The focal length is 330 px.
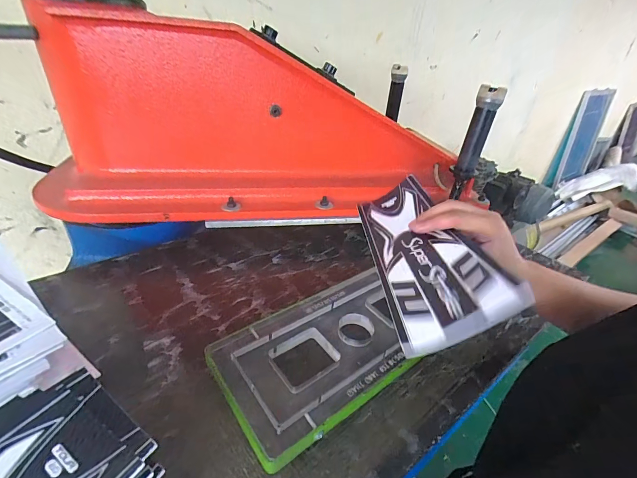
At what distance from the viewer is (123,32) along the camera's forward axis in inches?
16.68

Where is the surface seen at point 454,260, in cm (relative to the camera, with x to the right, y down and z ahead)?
(11.9, 1.9, 28.5)

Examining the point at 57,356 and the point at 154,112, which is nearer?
the point at 57,356

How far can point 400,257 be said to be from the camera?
12.92 inches

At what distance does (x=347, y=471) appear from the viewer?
0.894 feet

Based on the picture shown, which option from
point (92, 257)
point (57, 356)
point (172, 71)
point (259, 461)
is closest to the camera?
point (259, 461)

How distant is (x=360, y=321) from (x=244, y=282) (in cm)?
17.1

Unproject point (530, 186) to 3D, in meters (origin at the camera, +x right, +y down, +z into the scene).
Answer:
(1.052, -0.261, 1.619)

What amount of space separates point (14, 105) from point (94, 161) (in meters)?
0.369

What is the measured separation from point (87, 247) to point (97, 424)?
0.475 metres

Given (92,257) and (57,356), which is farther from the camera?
(92,257)

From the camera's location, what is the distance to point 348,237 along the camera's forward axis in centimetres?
58.2

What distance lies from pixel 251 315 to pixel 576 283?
37.9 cm

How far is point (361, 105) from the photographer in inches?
20.65

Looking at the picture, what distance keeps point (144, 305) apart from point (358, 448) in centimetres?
30.1

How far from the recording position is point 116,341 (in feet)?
1.191

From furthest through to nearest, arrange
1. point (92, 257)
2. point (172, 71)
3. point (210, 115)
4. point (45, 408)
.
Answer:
point (92, 257)
point (210, 115)
point (172, 71)
point (45, 408)

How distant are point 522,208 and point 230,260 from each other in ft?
5.399

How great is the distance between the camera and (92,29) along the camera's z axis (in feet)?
1.371

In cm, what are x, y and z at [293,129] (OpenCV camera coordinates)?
(-4.2, -18.3, 54.2)

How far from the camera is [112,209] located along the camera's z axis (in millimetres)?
473

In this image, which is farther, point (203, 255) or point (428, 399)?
point (203, 255)

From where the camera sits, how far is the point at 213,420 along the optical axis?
11.84 inches
